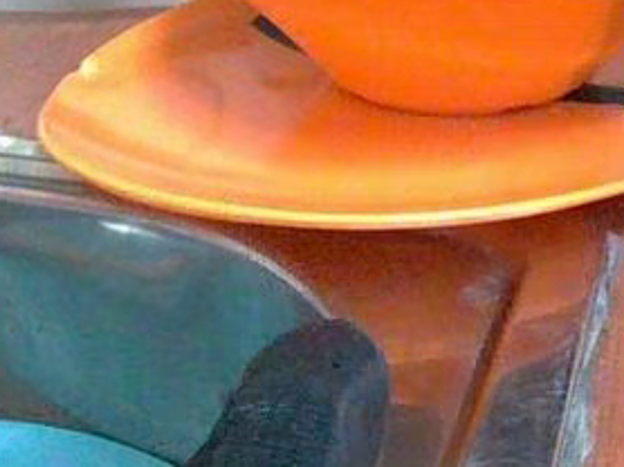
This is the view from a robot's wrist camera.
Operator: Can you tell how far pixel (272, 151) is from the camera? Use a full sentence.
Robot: The picture puts pixel (272, 151) at a depth of 262 mm.
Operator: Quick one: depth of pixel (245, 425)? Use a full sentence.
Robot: From where the picture was taken, pixel (245, 425) is about 75 mm away.
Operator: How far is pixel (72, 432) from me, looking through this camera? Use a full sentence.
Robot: The camera sees pixel (72, 432) at a depth of 329 mm.
